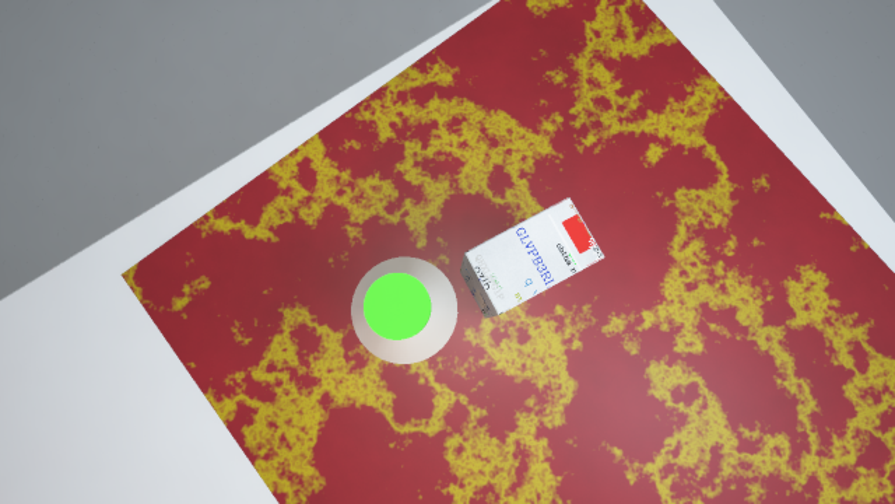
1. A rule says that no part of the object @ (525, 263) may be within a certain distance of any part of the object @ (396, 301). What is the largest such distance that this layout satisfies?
About 0.6 inches.
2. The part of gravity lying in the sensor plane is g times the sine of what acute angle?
About 9°.
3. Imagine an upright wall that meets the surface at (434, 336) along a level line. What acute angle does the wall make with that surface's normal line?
About 60°.
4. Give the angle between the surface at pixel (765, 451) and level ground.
About 0°.
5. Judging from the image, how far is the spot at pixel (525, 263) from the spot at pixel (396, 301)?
About 3.1 inches.
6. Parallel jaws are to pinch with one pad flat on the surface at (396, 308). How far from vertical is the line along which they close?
About 0°.
